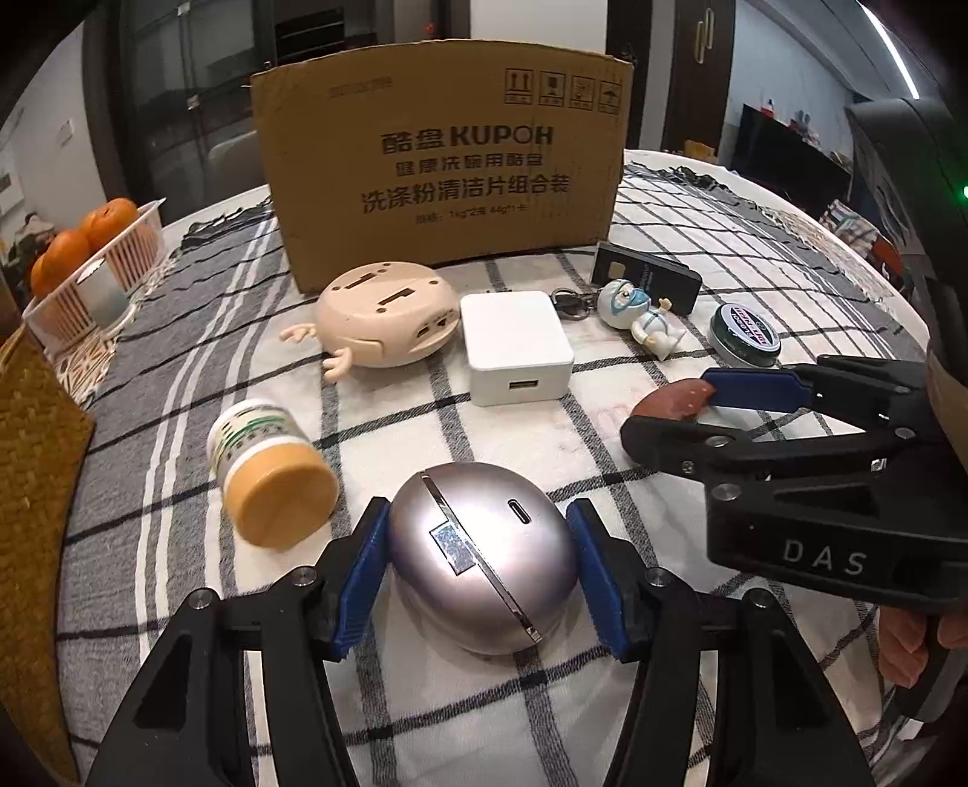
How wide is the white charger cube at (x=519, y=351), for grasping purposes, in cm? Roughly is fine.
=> About 4 centimeters.
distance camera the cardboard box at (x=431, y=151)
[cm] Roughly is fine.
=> About 17 centimeters.
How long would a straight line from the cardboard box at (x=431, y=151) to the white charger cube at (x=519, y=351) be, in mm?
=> About 127 millimeters.
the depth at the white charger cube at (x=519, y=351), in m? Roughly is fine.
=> About 0.15 meters.
